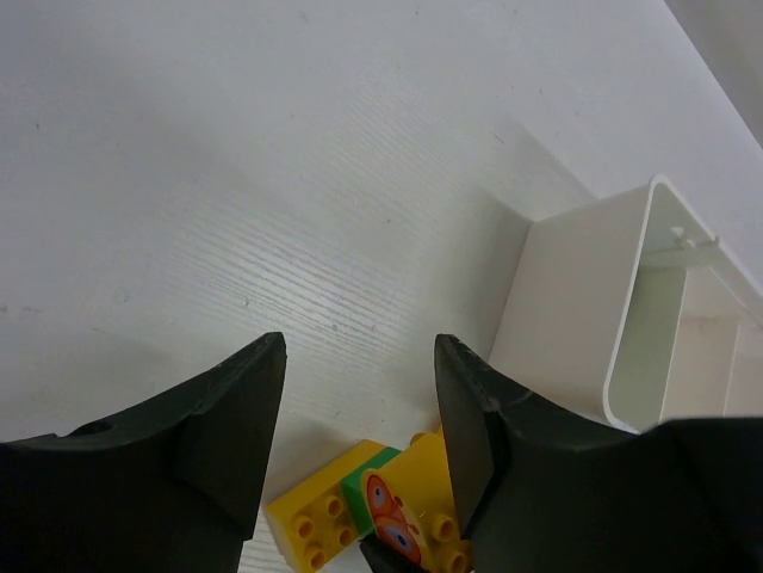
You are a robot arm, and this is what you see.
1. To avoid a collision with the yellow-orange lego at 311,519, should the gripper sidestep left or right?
right
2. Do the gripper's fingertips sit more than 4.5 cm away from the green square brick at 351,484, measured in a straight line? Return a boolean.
true
